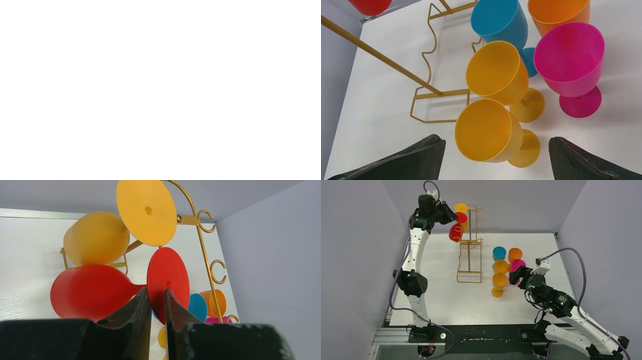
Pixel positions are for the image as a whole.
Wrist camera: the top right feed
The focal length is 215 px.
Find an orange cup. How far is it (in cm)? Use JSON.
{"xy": [558, 12], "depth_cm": 33.2}
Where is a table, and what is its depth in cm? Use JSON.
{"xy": [638, 96], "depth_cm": 36.1}
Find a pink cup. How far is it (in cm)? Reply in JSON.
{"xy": [568, 57], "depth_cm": 31.3}
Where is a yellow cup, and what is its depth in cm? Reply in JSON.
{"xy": [486, 131], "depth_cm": 33.2}
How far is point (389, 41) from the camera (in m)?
0.703
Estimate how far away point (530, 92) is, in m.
0.443
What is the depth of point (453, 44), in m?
0.576
